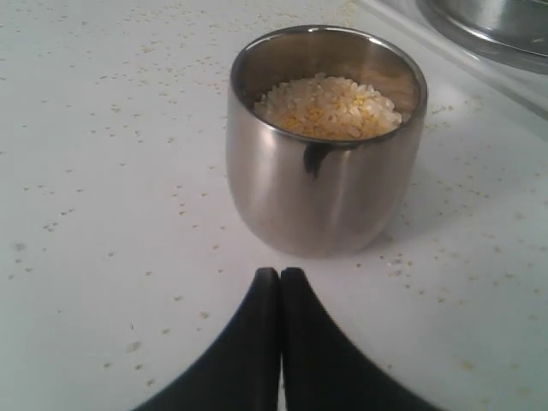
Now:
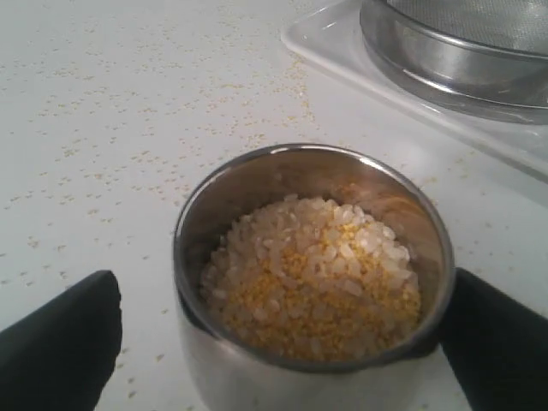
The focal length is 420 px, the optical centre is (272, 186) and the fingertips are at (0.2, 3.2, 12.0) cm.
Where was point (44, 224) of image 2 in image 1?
[124, 98]
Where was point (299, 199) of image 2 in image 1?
[326, 77]
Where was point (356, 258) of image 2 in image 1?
[361, 116]
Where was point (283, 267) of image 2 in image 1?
[305, 115]
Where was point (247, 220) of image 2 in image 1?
[284, 86]
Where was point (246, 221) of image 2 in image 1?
[283, 86]
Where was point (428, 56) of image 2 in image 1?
[467, 2]
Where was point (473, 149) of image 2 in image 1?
[495, 90]
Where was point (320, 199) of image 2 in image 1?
[342, 78]
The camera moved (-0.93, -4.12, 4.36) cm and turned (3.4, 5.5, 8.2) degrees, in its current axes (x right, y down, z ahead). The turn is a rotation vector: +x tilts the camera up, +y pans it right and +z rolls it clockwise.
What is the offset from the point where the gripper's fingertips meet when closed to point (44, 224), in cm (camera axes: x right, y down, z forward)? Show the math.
Match in image 1: (124, 98)
Lens distortion: small
Corrected for the turn = (124, 98) rotated by (-3.4, -5.5, -8.2) degrees = (69, 146)
Disparity in y = 146 - 224 = -78 px
Pixels from centre = 146 - 186 = -40 px
Depth = (focal length * move down - pixels from centre * move ahead) / disparity = (420 * (-4.12) - (-40) * 4.36) / (-78) = (-1730.4 - (-174.4)) / (-78) = -1556 / (-78) = 19.9 cm
Right of the camera = (x - centre x) * depth / focal length = (44 - 272) * 19.9 / 420 = -10.8 cm
Down from the camera = (y - centre y) * depth / focal length = (224 - 186) * 19.9 / 420 = 1.8 cm
Offset = (right, down, depth) - fingertips = (-10.8, 1.8, 19.9) - (0.2, 3.2, 12.0) = (-11.0, -1.4, 7.9) cm
Between the fingers? no
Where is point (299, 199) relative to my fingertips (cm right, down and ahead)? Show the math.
Match in image 1: (326, 77)
Lens distortion: small
Corrected for the turn = (326, 77) rotated by (-3.4, -5.5, -8.2) degrees = (271, 100)
Disparity in y = 100 - 199 = -99 px
Pixels from centre = 100 - 186 = -86 px
Depth = (focal length * move down - pixels from centre * move ahead) / disparity = (420 * (-4.12) - (-86) * 4.36) / (-99) = (-1730.4 - (-374.96)) / (-99) = -1355.44 / (-99) = 13.7 cm
Right of the camera = (x - centre x) * depth / focal length = (299 - 272) * 13.7 / 420 = 0.9 cm
Down from the camera = (y - centre y) * depth / focal length = (199 - 186) * 13.7 / 420 = 0.4 cm
Offset = (right, down, depth) - fingertips = (0.9, 0.4, 13.7) - (0.2, 3.2, 12.0) = (0.7, -2.8, 1.7) cm
Between the fingers? no
